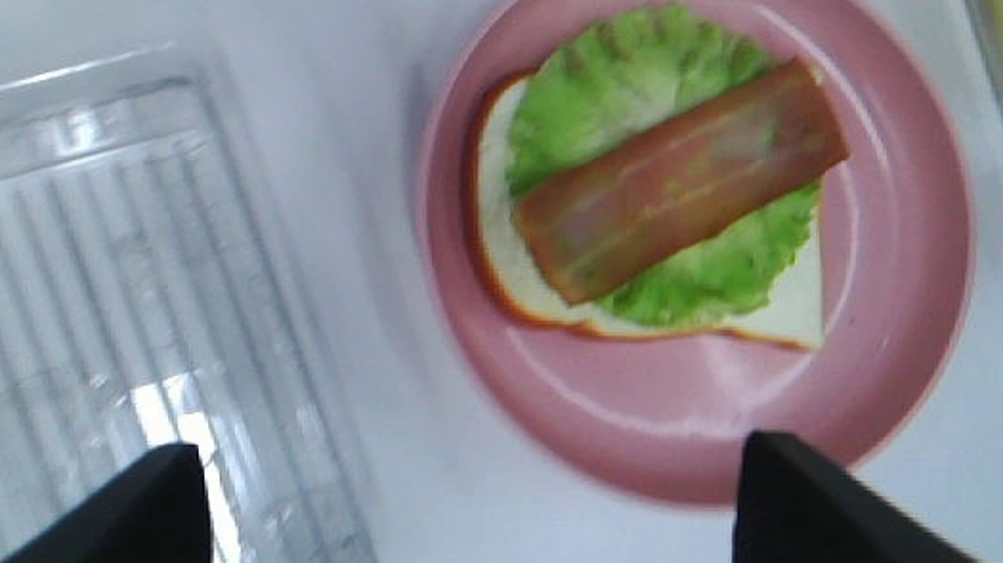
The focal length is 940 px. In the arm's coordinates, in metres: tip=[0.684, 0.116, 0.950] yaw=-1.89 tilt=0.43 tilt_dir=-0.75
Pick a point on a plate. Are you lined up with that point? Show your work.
Plate: pixel (654, 417)
Where the gripper would land: (339, 359)
Error right in the picture: about 0.117 m
Error up in the picture: about -0.020 m
Picture right, in the arm's axes = (cos(yaw), sin(yaw)) = (cos(-1.89), sin(-1.89)) = (-0.314, -0.949)
Picture up, in the arm's axes = (-sin(yaw), cos(yaw)) = (0.949, -0.314)
Move = error right * picture right + error up * picture up = 0.117 * (-0.314, -0.949) + (-0.020) * (0.949, -0.314) = (-0.056, -0.105) m
Goal = tip + move = (0.684, 0.116) + (-0.056, -0.105) = (0.628, 0.011) m
Distance to move = sqrt((-0.056)^2 + (-0.105)^2) = 0.119 m
Lined up (within 0.02 m)? 0.119 >= 0.02, so no
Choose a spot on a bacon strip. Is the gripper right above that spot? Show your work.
Bacon strip: pixel (602, 220)
Where the gripper would land: (339, 359)
Error right in the picture: about 0.086 m
Error up in the picture: about 0.051 m
Picture right, in the arm's axes = (cos(yaw), sin(yaw)) = (cos(-1.89), sin(-1.89)) = (-0.314, -0.949)
Picture up, in the arm's axes = (-sin(yaw), cos(yaw)) = (0.949, -0.314)
Move = error right * picture right + error up * picture up = 0.086 * (-0.314, -0.949) + 0.051 * (0.949, -0.314) = (0.021, -0.098) m
Goal = tip + move = (0.684, 0.116) + (0.021, -0.098) = (0.705, 0.018) m
Distance to move = sqrt(0.021^2 + (-0.098)^2) = 0.100 m
Lined up (within 0.02 m)? 0.100 >= 0.02, so no
